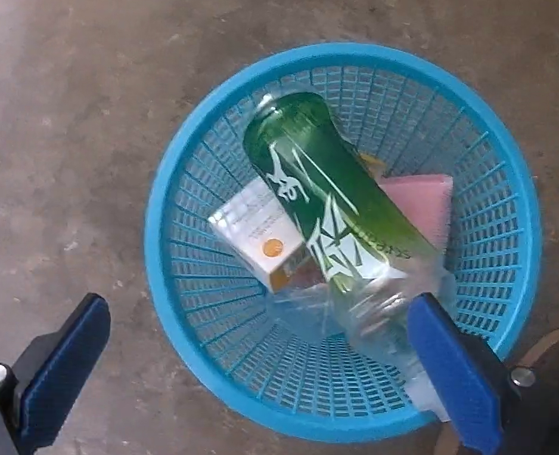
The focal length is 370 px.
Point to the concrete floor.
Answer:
(111,48)

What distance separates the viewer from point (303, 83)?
10.06 inches

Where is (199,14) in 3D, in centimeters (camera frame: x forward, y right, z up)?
(49.0, -12.0, 32.8)

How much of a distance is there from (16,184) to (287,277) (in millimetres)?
473

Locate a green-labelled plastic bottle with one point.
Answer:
[331, 185]

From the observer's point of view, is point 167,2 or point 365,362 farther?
point 167,2

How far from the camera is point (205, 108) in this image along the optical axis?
234 millimetres

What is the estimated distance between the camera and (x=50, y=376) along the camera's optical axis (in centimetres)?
6.9

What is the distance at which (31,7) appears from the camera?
0.534 m

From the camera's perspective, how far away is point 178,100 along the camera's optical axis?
46.7 centimetres

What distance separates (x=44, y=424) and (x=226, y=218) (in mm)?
223

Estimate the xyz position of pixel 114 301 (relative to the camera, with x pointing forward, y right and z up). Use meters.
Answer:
(0.431, -0.210, -0.098)

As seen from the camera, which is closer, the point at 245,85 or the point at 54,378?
the point at 54,378

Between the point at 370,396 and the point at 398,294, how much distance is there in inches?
3.76

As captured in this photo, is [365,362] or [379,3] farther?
[379,3]

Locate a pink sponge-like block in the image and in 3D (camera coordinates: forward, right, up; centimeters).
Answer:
(421, 196), at (29.1, 12.0, 2.4)

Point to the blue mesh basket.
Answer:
[516,178]

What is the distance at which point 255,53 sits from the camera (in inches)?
18.44

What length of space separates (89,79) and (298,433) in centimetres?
54.9

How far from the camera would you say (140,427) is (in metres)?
0.406

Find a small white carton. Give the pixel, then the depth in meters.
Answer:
[260, 227], 0.266 meters

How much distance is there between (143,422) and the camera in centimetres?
40.6
